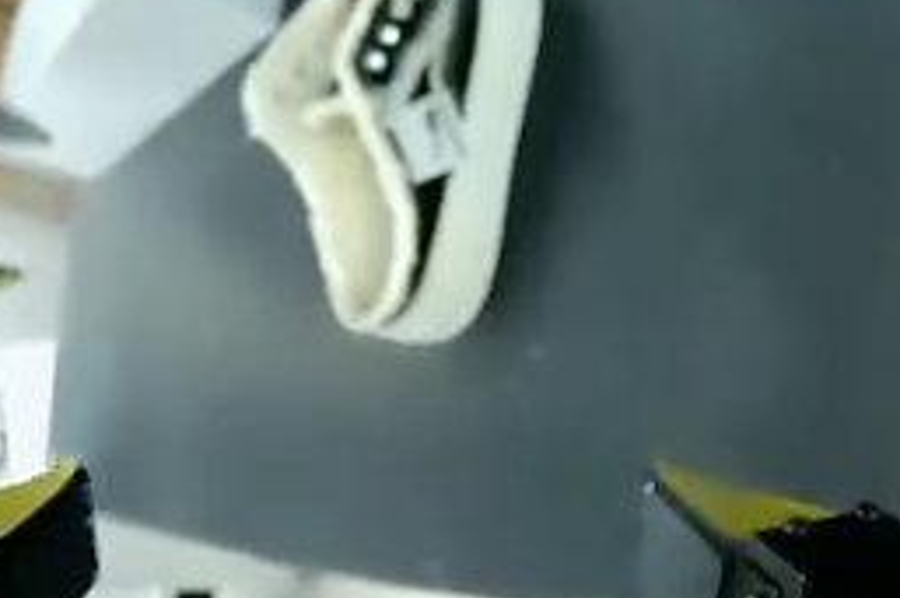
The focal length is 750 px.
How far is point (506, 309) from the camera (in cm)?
34.2
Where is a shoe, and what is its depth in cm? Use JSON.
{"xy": [386, 92], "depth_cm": 32.4}
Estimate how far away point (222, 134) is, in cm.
60.0
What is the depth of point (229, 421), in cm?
49.5
